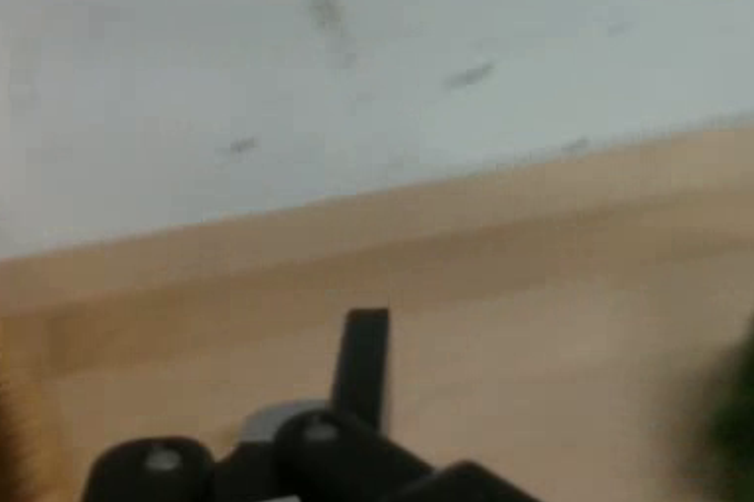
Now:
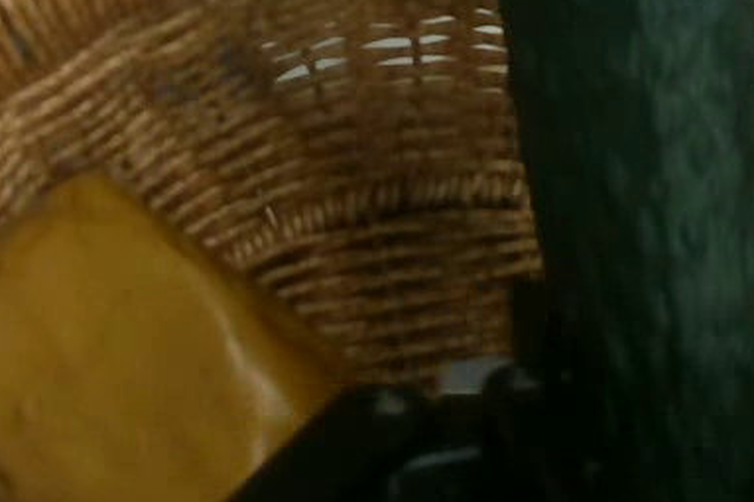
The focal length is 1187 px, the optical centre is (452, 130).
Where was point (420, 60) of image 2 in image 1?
out of view
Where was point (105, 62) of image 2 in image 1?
out of view
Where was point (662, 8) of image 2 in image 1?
out of view
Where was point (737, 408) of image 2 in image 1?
out of view
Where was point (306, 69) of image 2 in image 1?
out of view
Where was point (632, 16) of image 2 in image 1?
out of view
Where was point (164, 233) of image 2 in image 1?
out of view
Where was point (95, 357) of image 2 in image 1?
out of view
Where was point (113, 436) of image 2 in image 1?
out of view
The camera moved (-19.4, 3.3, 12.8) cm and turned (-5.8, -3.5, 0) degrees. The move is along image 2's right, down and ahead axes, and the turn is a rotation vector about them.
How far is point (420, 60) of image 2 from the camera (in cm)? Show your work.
In image 1: out of view, so can't triangulate
Depth by eye ≈ 24.7 cm
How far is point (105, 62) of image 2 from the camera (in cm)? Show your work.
In image 1: out of view, so can't triangulate
Depth by eye ≈ 23.1 cm
